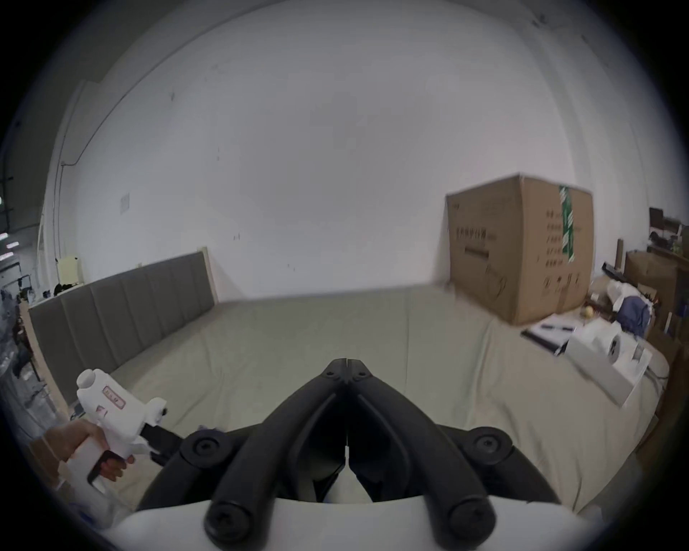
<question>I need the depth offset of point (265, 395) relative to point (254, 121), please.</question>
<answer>around -54.5 centimetres</answer>
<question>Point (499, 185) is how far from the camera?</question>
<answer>around 53.0 centimetres</answer>
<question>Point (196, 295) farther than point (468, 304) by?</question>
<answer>around 23.7 centimetres</answer>
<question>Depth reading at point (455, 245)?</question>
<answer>around 100.1 centimetres</answer>
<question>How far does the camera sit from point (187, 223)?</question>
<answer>around 111.9 centimetres</answer>
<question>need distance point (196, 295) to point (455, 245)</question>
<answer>around 151.0 centimetres</answer>
